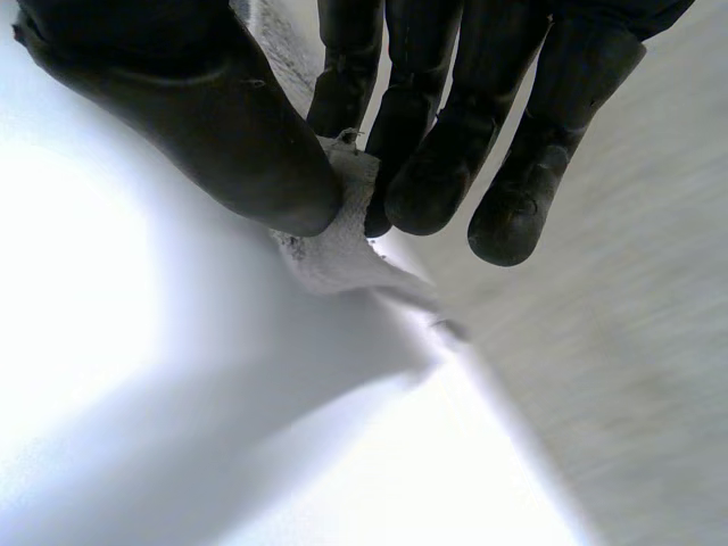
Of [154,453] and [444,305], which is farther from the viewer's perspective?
[444,305]

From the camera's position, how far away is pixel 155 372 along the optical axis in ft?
0.935

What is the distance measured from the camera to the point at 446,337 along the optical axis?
0.589 m

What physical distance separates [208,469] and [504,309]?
39.9 cm

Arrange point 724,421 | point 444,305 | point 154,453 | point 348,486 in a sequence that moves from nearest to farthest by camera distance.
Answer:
point 154,453
point 348,486
point 724,421
point 444,305

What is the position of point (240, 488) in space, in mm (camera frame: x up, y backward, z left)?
(-139, -282, 76)

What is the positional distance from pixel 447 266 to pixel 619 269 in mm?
199

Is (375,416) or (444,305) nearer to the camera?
(375,416)

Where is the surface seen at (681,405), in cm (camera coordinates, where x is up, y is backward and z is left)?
(-14.2, -46.1, -33.5)

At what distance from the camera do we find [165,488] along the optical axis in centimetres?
25.3

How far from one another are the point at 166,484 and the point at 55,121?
0.934ft

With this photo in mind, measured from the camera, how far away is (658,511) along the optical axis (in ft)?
1.564

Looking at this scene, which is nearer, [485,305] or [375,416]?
[375,416]

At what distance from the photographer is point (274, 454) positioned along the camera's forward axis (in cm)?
31.1

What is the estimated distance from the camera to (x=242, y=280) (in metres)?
0.384

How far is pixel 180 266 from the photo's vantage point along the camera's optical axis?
13.63 inches

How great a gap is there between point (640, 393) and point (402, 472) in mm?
288

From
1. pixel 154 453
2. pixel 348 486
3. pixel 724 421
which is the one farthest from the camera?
pixel 724 421

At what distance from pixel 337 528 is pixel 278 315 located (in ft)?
0.560

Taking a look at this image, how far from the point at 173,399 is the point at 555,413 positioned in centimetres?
43.7

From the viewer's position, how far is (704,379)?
450mm

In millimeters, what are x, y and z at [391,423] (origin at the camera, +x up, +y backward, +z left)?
(-143, -414, -29)

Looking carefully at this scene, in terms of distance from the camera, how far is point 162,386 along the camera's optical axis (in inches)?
11.17
